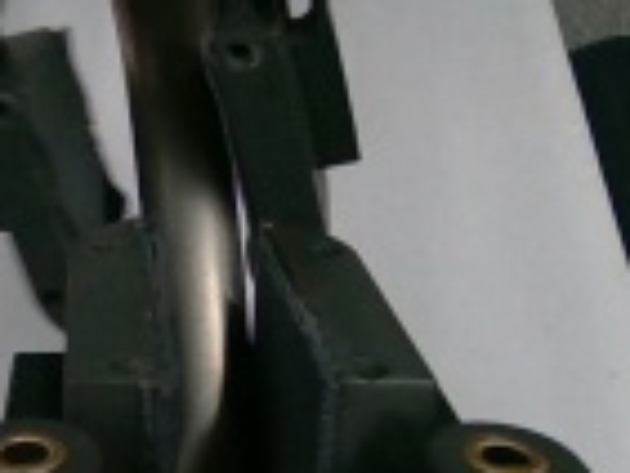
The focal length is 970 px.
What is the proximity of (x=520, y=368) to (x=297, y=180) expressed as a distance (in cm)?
9.4

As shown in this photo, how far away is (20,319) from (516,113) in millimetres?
111

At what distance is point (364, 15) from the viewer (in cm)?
22.3

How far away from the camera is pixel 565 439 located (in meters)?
0.183

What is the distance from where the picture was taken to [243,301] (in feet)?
0.329

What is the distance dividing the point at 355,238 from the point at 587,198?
0.156ft

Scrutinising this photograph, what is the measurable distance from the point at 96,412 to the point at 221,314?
0.084ft

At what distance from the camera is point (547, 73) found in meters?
0.221

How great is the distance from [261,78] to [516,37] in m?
0.137

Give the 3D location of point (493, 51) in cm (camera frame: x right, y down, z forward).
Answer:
(3.7, -4.0, 22.3)

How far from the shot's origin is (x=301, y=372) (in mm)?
82

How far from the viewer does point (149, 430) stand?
0.074 metres

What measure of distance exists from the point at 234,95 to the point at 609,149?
240 millimetres

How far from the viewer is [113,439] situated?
7.4cm

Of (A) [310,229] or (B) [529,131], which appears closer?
(A) [310,229]

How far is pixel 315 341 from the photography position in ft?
0.264

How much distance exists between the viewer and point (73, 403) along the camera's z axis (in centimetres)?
7.3

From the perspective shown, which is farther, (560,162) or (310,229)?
(560,162)

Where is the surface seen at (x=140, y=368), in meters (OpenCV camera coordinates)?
(-0.014, 0.010, 0.075)

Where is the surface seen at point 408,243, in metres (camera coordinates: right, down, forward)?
(0.017, 0.001, 0.198)
